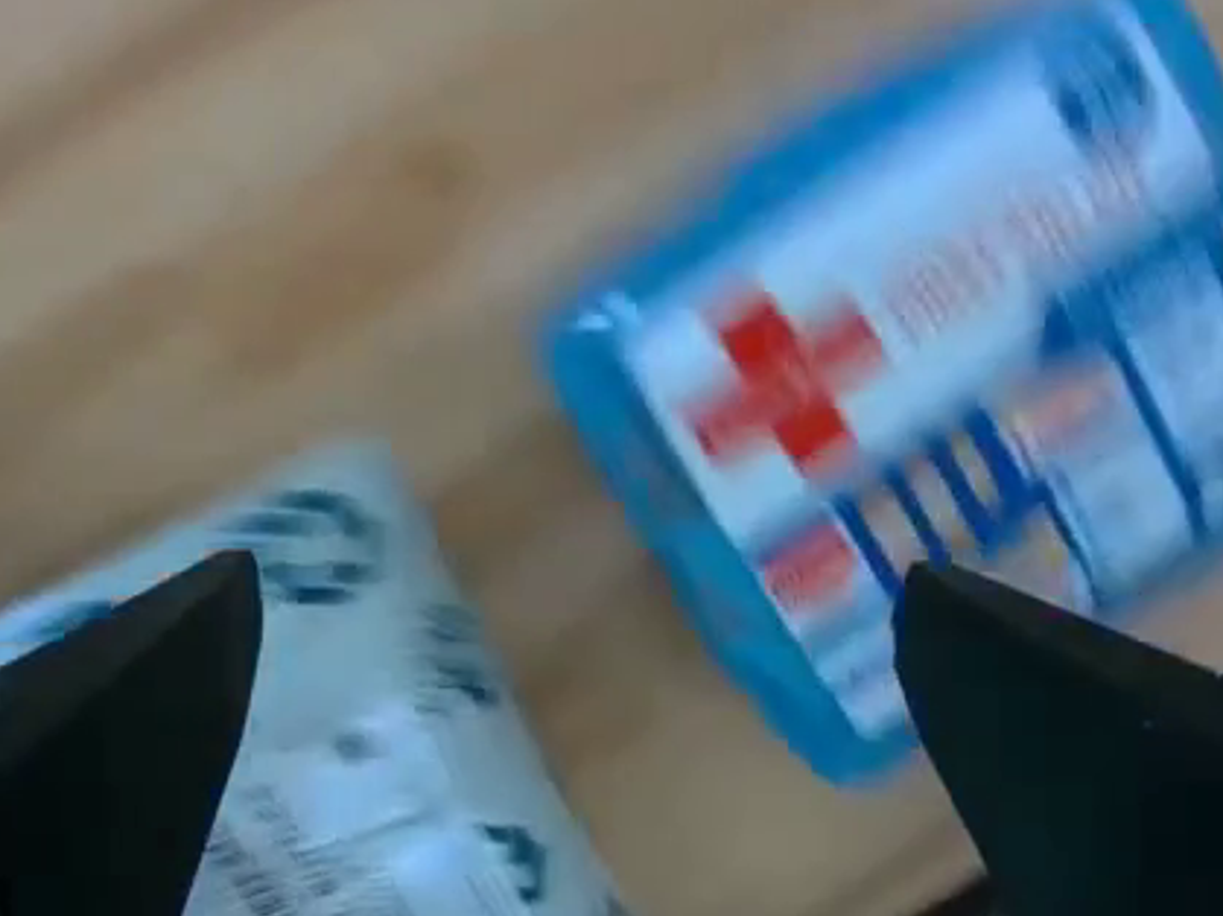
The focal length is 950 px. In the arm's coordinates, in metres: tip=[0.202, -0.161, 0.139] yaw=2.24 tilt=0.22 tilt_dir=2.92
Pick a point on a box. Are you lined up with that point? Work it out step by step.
Box: pixel (953, 395)
Going straight down, the gripper lands at: (444, 392)
Gap right in the picture ≈ 0.108 m
Gap up in the picture ≈ 0.005 m
Picture right, in the arm's axes = (cos(yaw), sin(yaw)) = (cos(2.24), sin(2.24)) = (-0.620, 0.784)
Picture up, in the arm's axes = (-sin(yaw), cos(yaw)) = (-0.784, -0.620)
Move = gap right × picture right + gap up × picture up = 0.108 × (-0.620, 0.784) + 0.005 × (-0.784, -0.620) = (-0.071, 0.082) m
Goal = tip + move = (0.202, -0.161) + (-0.071, 0.082) = (0.131, -0.079) m
Length of the move = √((-0.071)² + 0.082²) = 0.108 m
Lined up (within 0.02 m)? 0.108 ≥ 0.02, so no
